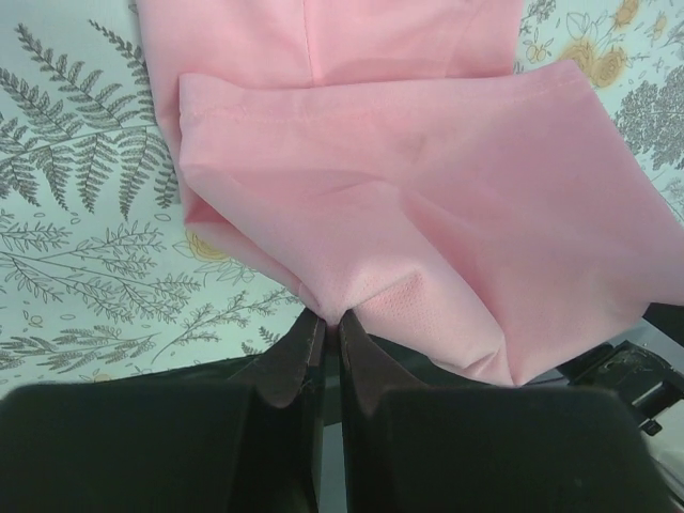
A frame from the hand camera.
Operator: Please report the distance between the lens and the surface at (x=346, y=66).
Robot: 24.4 centimeters
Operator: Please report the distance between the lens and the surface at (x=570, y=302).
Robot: 19.7 centimeters
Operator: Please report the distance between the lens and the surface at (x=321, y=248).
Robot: 14.3 centimeters
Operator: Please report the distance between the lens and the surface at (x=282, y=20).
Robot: 21.7 centimeters
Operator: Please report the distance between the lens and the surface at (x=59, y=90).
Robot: 19.9 centimeters
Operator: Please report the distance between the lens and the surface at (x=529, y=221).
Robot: 22.3 centimeters
